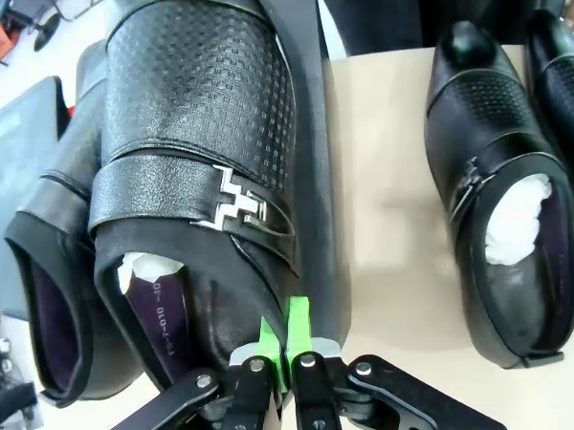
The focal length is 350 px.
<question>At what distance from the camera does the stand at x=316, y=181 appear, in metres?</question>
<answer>0.203 m</answer>
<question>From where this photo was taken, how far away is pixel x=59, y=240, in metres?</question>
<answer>0.151 m</answer>
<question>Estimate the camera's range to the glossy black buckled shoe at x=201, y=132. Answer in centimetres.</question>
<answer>12.5 cm</answer>
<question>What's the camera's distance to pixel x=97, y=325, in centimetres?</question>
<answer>16.6 cm</answer>
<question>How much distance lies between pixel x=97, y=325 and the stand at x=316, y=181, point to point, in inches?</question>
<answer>6.0 in</answer>
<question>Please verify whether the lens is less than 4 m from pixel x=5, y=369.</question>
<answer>yes</answer>
